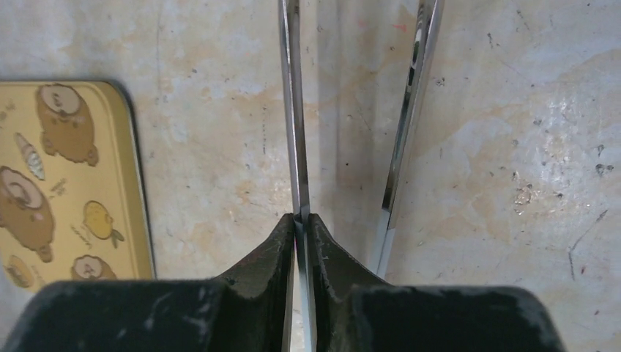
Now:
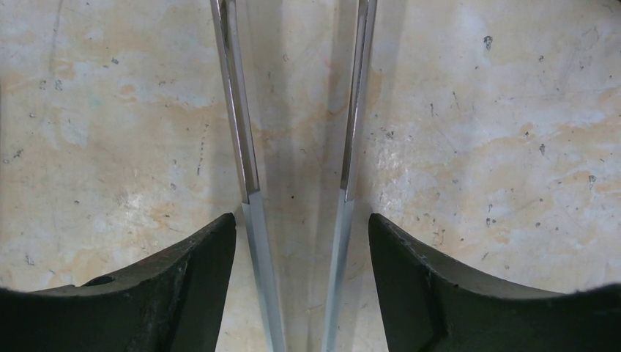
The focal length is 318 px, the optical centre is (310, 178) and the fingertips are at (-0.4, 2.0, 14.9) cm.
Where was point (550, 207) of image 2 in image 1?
out of view
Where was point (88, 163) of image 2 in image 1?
[190, 155]
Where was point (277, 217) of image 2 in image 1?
[335, 186]
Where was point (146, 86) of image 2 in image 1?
[216, 85]
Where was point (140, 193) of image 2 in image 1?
[226, 175]
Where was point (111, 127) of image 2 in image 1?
[200, 124]
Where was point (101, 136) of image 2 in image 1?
[194, 132]
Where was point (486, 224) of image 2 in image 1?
[597, 172]
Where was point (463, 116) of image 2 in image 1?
[538, 38]
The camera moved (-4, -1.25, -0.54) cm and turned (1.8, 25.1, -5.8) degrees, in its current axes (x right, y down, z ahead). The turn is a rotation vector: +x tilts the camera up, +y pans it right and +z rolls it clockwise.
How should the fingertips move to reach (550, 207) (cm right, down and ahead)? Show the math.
Match in image 1: out of view, so can't triangulate
Depth ≈ 15.3 cm
Right of the camera ≈ 11.7 cm
Down from the camera ≈ 1.4 cm
From the fingertips = (right, down, depth) - fingertips = (11.7, 1.4, 15.3) - (-0.4, 2.0, 14.9) = (12.1, -0.6, 0.4) cm
Between the fingers? no
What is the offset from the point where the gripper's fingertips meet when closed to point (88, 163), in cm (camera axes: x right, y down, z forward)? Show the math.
Match in image 1: (190, 155)
Lens distortion: small
Without the rotation = (190, 155) rotated by (-1.8, -25.1, 5.8) degrees = (-12, 134)
Disparity in x = -12 - 88 = -100 px
Pixels from centre = -12 - 310 = -322 px
Depth = (focal length * move right - pixels from centre * move ahead) / disparity = (318 * (-4) - (-322) * (-0.54)) / (-100) = (-1272 - 173.88) / (-100) = -1445.88 / (-100) = 14.5 cm
Right of the camera = (x - centre x) * depth / focal length = (88 - 310) * 14.5 / 318 = -10.1 cm
Down from the camera = (y - centre y) * depth / focal length = (163 - 178) * 14.5 / 318 = -0.7 cm
From the fingertips = (right, down, depth) - fingertips = (-10.1, -0.7, 14.5) - (-0.4, 2.0, 14.9) = (-9.7, -2.7, -0.4) cm
Between the fingers? no
